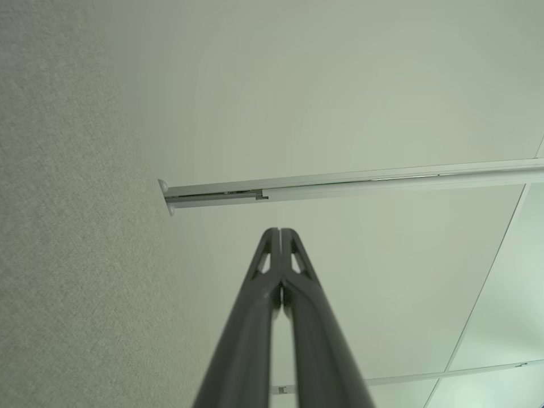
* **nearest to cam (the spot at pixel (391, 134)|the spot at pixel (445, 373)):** the spot at pixel (391, 134)
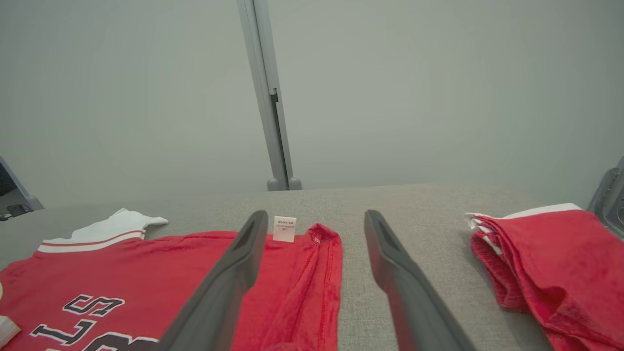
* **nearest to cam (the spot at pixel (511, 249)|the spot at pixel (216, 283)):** the spot at pixel (216, 283)
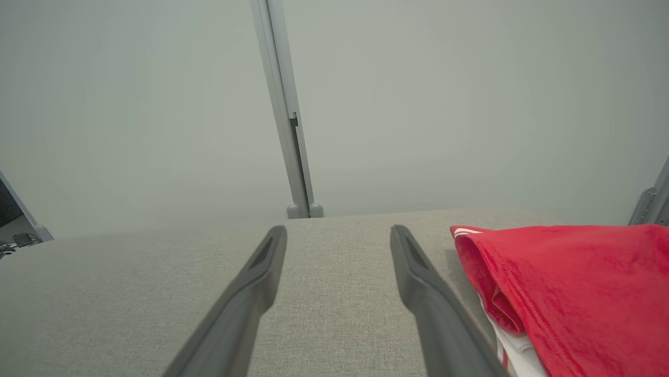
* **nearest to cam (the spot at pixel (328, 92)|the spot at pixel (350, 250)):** the spot at pixel (350, 250)
